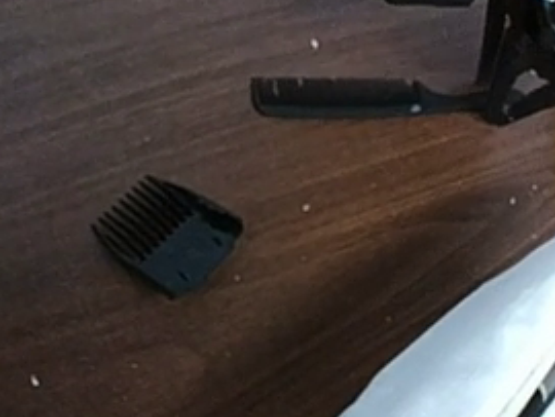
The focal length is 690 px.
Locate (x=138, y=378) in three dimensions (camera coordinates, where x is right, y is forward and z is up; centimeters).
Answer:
(-6.2, 29.8, -7.6)

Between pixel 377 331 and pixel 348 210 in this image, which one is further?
pixel 348 210

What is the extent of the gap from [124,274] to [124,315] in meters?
0.020

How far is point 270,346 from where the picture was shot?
1.052ft

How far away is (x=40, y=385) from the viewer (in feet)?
0.937

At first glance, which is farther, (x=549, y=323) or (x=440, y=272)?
(x=440, y=272)

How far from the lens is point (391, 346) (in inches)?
13.20

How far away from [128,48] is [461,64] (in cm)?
21.3

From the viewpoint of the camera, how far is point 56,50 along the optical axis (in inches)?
14.40

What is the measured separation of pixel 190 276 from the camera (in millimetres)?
310

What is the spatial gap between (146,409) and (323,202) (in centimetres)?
14.2

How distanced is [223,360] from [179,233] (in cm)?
6.3

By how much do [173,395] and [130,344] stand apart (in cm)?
3.0

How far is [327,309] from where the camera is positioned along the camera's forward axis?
336mm

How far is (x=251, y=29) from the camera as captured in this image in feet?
1.332

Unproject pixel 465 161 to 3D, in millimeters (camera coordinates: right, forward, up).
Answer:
(111, 400, 28)

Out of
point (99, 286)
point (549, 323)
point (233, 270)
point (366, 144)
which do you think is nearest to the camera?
point (549, 323)

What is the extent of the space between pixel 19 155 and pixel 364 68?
0.208 meters

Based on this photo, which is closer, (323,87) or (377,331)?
(377,331)

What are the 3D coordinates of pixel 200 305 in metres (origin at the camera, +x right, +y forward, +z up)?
(-0.036, 0.322, -0.045)

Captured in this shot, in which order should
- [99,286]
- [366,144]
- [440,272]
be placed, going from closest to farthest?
[99,286] → [440,272] → [366,144]

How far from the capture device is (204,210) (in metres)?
0.332

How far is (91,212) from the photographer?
1.079 feet
